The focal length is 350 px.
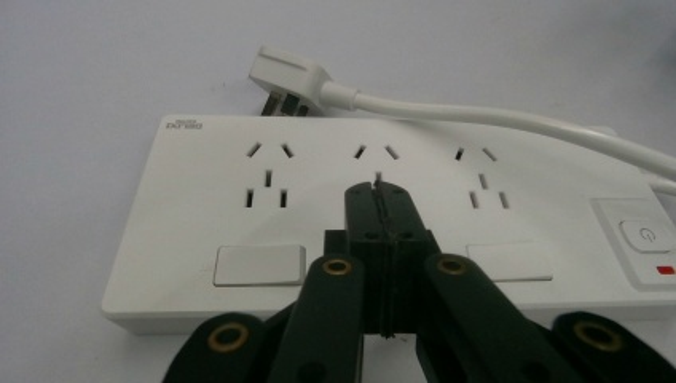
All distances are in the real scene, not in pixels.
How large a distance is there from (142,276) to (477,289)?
0.332ft

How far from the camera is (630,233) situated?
13.3cm

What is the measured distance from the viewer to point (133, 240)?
0.386 feet

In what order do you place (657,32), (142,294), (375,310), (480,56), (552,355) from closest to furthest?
(552,355) → (375,310) → (142,294) → (480,56) → (657,32)

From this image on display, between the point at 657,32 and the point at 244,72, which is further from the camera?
the point at 657,32

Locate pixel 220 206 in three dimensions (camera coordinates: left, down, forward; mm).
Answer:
(43, 5, 127)

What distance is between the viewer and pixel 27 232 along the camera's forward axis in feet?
0.463

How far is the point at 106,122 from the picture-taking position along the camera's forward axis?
17.6 centimetres

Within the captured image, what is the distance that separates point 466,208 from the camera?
13.6cm

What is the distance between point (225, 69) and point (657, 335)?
24.2 cm

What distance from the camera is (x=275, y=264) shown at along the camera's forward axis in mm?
116

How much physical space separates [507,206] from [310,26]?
0.175 meters

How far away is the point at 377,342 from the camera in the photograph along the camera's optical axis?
0.123m

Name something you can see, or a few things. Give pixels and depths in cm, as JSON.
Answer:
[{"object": "strip", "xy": [200, 192], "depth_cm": 13.0}]

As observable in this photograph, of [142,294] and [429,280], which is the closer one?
[429,280]

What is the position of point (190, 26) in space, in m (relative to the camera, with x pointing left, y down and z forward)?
(0.096, -0.108, 0.224)

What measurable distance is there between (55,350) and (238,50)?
176 mm

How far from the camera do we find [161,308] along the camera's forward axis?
10.7 centimetres
